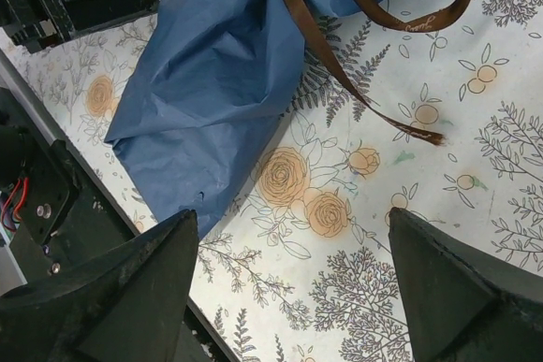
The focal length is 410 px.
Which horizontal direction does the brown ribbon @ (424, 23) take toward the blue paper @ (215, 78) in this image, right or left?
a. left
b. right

a

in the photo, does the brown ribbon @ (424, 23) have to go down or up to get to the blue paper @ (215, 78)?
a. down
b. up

a

